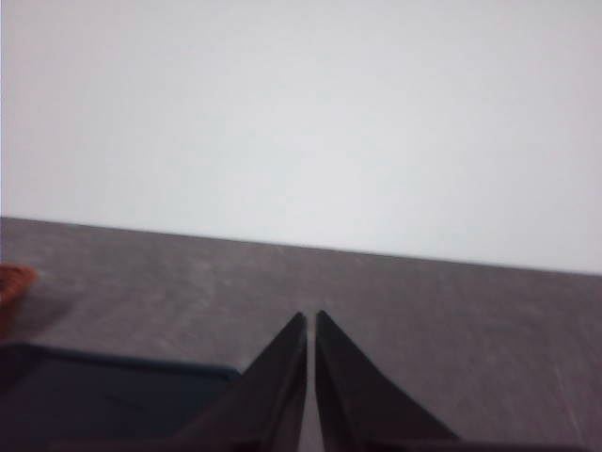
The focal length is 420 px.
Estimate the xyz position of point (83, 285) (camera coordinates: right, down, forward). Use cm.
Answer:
(-31.5, 8.6, 59.7)

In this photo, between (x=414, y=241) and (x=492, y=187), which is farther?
(x=414, y=241)

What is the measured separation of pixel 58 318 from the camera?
0.518 m

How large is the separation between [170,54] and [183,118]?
0.099 m

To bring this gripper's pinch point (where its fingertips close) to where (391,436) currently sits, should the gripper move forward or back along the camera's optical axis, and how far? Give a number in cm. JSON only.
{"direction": "back", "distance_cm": 5.8}

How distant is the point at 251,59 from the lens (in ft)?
2.179

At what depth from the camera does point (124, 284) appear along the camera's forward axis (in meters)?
0.606

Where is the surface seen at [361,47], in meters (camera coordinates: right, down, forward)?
(0.080, -0.266, 0.639)

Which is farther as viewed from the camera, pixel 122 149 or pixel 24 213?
pixel 24 213

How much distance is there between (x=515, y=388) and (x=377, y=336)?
156mm

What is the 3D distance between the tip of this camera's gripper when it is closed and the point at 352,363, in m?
0.034

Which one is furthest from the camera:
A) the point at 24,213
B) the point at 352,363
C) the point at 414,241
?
the point at 24,213

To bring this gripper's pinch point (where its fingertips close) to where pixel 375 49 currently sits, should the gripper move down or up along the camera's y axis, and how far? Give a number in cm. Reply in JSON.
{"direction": "up", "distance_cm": 29.2}

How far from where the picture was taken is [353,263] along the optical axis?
717 millimetres

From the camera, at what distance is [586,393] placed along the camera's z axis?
445 millimetres

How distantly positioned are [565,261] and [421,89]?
1.252 ft

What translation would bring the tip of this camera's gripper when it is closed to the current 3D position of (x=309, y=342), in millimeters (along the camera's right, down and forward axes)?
(1, 109, 375)

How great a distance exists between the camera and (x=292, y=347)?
9.8 centimetres

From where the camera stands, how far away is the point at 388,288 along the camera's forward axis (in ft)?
2.097

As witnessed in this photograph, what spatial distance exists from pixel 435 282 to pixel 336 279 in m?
0.155

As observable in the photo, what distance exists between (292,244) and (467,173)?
32.1 centimetres

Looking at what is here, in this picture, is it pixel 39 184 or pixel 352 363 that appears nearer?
pixel 352 363

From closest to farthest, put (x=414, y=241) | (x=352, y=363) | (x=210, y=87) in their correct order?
(x=352, y=363) → (x=210, y=87) → (x=414, y=241)

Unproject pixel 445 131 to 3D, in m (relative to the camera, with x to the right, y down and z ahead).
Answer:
(0.215, -0.147, 0.668)

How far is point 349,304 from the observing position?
590mm

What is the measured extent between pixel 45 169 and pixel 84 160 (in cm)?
8.1

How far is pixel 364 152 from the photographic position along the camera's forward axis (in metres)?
0.694
